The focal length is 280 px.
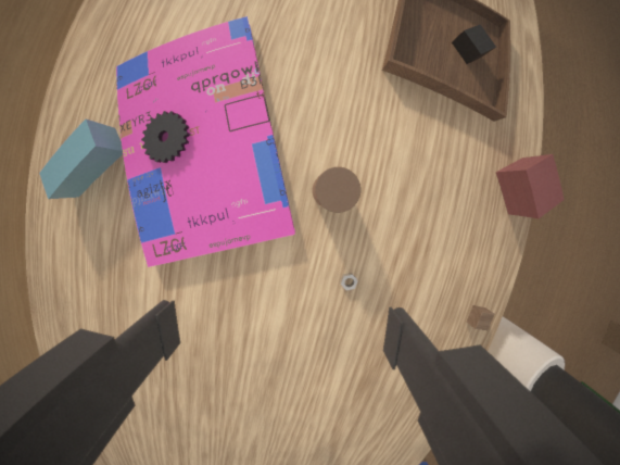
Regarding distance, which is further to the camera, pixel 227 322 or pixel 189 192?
pixel 227 322

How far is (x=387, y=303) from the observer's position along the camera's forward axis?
0.792 feet

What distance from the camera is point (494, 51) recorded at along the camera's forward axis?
0.207 m

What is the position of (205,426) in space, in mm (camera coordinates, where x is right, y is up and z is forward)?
(-122, -229, 258)

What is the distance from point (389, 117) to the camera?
219mm

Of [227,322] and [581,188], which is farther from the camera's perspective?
[581,188]

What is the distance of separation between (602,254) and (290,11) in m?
2.352

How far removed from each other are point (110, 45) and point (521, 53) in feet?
1.507

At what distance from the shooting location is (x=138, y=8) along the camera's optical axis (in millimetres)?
191

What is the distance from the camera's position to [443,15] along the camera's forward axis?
0.659 feet

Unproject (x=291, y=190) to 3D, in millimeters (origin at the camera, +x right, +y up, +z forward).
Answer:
(-15, 34, 225)

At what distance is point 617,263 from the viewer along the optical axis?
1219 millimetres

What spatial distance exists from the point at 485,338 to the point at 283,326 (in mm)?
223

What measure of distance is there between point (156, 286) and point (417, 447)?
1.225 ft

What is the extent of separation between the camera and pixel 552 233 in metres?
1.153

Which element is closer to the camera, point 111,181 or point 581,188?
point 111,181

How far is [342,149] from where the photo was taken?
22.2cm
